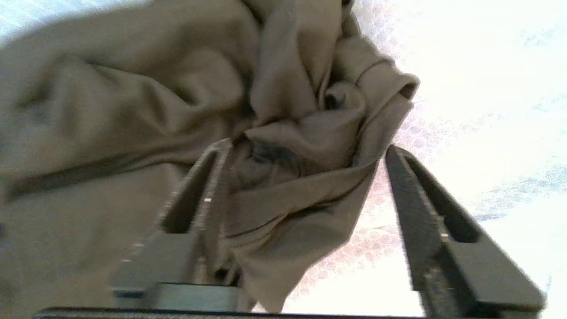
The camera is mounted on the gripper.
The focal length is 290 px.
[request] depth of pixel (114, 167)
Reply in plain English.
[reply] The camera is separated from pixel (114, 167) by 15.2 cm.
